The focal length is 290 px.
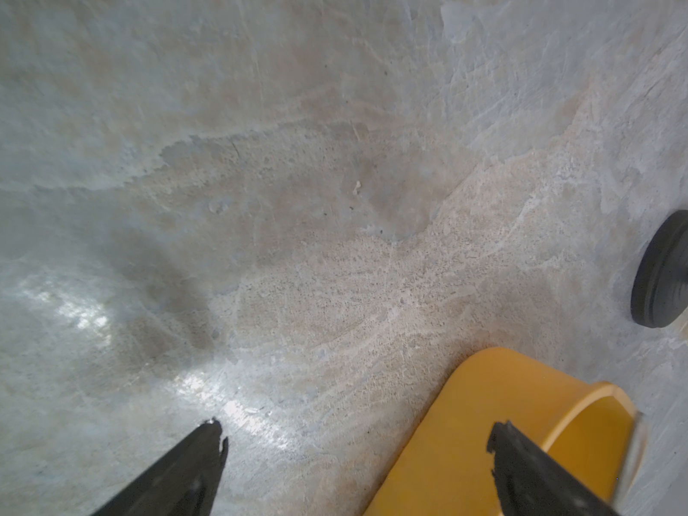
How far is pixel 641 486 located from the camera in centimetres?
45.6

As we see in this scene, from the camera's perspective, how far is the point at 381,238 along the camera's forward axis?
13.5cm

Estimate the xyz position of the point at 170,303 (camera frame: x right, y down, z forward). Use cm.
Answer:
(-6.1, 1.5, 10.6)

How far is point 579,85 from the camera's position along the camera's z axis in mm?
165

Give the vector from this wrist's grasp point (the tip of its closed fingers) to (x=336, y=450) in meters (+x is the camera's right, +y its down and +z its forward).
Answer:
(-0.009, 0.043, 0.059)

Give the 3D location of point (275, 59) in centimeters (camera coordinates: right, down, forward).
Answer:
(-2.3, -6.3, 10.2)

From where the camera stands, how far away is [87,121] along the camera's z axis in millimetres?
88

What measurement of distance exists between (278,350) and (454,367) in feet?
0.37

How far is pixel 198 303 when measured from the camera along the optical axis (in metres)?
0.11

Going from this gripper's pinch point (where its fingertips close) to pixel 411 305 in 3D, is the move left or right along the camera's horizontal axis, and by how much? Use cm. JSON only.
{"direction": "right", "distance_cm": 3.1}

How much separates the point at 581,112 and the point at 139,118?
8.81 inches

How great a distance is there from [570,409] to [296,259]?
13.8cm

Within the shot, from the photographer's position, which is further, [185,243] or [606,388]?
[606,388]

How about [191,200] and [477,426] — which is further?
[477,426]

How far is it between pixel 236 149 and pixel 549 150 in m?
0.17

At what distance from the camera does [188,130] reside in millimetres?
97

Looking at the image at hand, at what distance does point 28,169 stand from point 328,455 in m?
0.16

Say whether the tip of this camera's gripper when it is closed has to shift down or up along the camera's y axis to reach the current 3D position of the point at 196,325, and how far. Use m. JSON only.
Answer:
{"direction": "up", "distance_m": 0.030}

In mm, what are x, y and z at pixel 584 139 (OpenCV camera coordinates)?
(152, -70, 177)

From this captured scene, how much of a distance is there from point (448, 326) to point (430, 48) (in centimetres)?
13.1

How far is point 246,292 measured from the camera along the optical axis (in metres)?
0.12

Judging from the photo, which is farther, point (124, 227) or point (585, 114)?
point (585, 114)

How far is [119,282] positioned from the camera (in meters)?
0.10

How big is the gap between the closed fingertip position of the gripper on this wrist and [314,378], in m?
0.05

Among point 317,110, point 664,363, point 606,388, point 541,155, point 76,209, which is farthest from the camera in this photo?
point 664,363

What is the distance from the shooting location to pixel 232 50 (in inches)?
3.83

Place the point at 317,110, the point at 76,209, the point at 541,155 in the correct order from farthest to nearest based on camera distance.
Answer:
the point at 541,155
the point at 317,110
the point at 76,209
